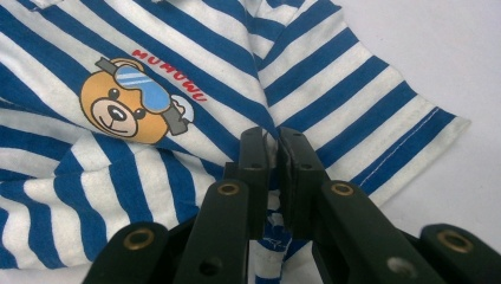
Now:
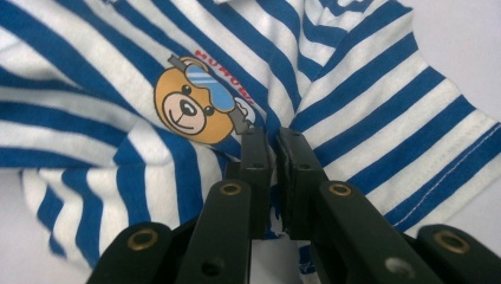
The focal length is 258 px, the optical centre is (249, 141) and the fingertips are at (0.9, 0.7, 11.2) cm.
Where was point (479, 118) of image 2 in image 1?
[419, 104]
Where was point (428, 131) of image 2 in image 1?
[370, 117]
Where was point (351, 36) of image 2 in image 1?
[288, 31]
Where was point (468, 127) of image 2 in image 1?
[409, 112]
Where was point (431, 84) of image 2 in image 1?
[375, 72]
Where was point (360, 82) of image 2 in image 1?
[298, 75]
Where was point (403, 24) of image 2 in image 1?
[336, 21]
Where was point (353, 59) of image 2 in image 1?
[291, 54]
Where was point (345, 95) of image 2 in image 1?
[284, 88]
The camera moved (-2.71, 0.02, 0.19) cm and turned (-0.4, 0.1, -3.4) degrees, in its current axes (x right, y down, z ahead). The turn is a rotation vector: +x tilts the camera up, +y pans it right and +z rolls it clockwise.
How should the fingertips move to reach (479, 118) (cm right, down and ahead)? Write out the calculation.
Same point in image 1: (419, 104)
Lens distortion: small
With the camera's turn undone = (419, 104) rotated by (0.4, -0.1, 3.4) degrees = (420, 112)
Parallax in x = 420 - 479 = -59 px
Pixels from centre = 420 - 249 = 171 px
Depth = (focal length * move right - pixels from centre * move ahead) / parallax = (258 * (-2.71) - 171 * 0.19) / (-59) = (-699.18 - 32.49) / (-59) = -731.67 / (-59) = 12.4 cm
Right of the camera = (x - centre x) * depth / focal length = (479 - 249) * 12.4 / 258 = 11.1 cm
Down from the camera = (y - centre y) * depth / focal length = (118 - 141) * 12.4 / 258 = -1.1 cm
From the fingertips = (right, down, depth) - fingertips = (11.1, -1.1, 12.4) - (0.9, 0.7, 11.2) = (10.2, -1.8, 1.2) cm
Between the fingers? no
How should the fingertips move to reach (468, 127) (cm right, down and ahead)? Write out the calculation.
Same point in image 1: (409, 112)
Lens distortion: small
With the camera's turn undone = (409, 112) rotated by (0.4, -0.1, 3.4) degrees = (410, 120)
Parallax in x = 410 - 468 = -58 px
Pixels from centre = 410 - 249 = 161 px
Depth = (focal length * move right - pixels from centre * move ahead) / parallax = (258 * (-2.71) - 161 * 0.19) / (-58) = (-699.18 - 30.59) / (-58) = -729.77 / (-58) = 12.6 cm
Right of the camera = (x - centre x) * depth / focal length = (468 - 249) * 12.6 / 258 = 10.7 cm
Down from the camera = (y - centre y) * depth / focal length = (127 - 141) * 12.6 / 258 = -0.7 cm
From the fingertips = (right, down, depth) - fingertips = (10.7, -0.7, 12.6) - (0.9, 0.7, 11.2) = (9.8, -1.4, 1.4) cm
Between the fingers? no
